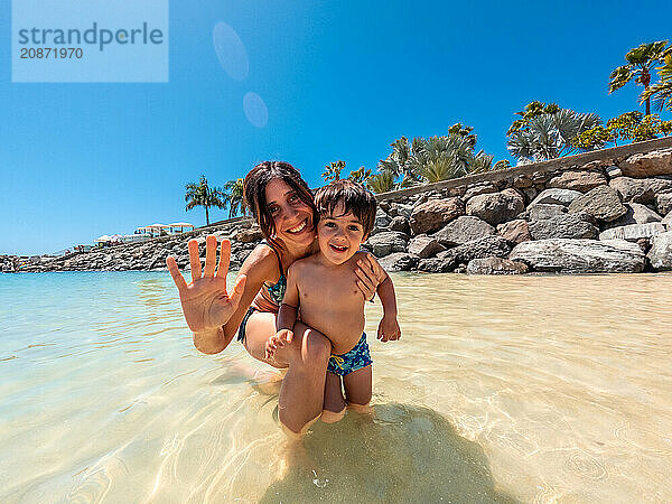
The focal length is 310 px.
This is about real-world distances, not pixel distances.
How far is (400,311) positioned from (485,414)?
8.20 feet

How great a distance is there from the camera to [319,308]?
1.54m

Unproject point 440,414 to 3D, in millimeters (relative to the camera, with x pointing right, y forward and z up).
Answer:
(513, 1542, -798)

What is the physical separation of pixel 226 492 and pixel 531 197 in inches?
454

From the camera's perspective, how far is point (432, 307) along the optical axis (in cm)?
412

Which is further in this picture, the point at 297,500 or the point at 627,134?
the point at 627,134

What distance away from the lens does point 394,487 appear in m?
1.08

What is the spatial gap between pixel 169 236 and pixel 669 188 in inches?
1257

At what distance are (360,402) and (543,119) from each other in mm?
24765

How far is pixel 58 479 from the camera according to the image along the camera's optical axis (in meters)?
1.17

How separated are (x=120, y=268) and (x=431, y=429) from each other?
88.5 feet

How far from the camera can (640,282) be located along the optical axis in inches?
209

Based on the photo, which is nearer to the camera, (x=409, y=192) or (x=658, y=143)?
(x=658, y=143)

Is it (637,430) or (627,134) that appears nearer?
(637,430)

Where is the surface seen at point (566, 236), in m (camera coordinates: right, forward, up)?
(6.23, 8.52, 0.41)

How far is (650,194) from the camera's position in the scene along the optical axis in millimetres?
8188

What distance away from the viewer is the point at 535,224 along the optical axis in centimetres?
898

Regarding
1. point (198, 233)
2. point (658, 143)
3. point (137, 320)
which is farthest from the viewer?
point (198, 233)

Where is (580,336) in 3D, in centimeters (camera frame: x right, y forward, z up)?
(202, 259, -70)

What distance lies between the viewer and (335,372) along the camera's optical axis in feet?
5.26

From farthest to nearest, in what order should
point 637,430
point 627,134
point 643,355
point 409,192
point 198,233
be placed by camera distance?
point 198,233 → point 627,134 → point 409,192 → point 643,355 → point 637,430

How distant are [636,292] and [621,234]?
4485 millimetres

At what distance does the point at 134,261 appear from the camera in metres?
23.1
